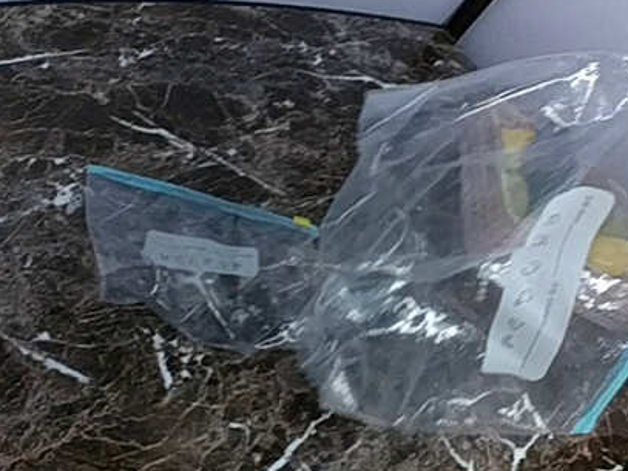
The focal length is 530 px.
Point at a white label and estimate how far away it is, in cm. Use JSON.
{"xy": [165, 249], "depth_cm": 38.7}
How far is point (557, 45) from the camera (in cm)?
79.5
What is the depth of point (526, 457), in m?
0.45
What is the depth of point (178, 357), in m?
0.35
